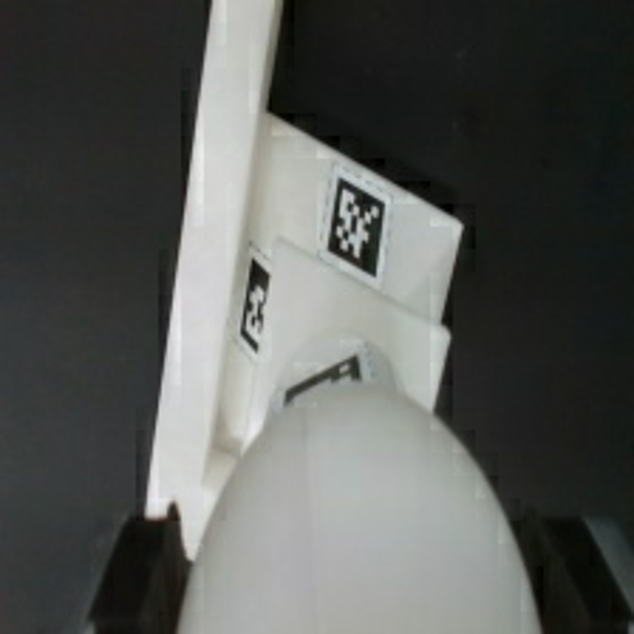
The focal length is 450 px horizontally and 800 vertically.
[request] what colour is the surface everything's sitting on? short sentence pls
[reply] The surface is black.
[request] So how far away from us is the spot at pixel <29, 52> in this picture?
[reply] 7.2 inches
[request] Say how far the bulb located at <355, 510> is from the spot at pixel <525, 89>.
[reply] 6.3 inches
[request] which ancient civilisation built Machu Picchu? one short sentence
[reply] The Inca built Machu Picchu.
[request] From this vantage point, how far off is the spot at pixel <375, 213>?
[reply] 7.0 inches
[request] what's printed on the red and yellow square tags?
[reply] The square tags aren't red and yellow, they're black and white with a blocky code pattern.
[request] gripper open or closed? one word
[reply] Open
